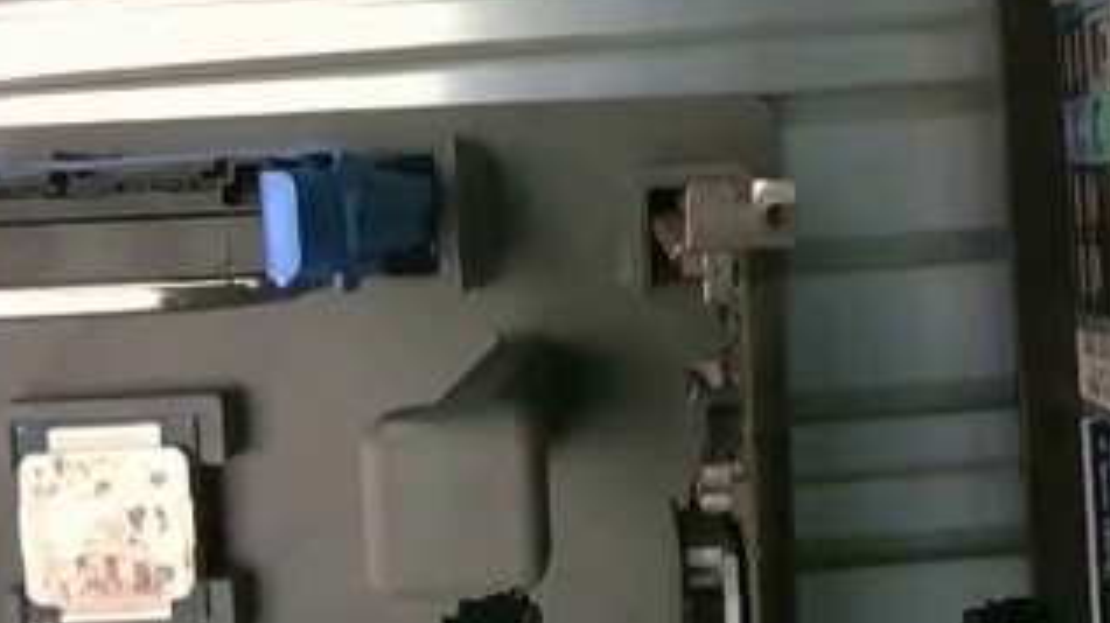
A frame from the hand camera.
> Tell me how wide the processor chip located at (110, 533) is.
4.4 centimetres.
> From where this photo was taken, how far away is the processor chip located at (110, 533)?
34.2 centimetres.
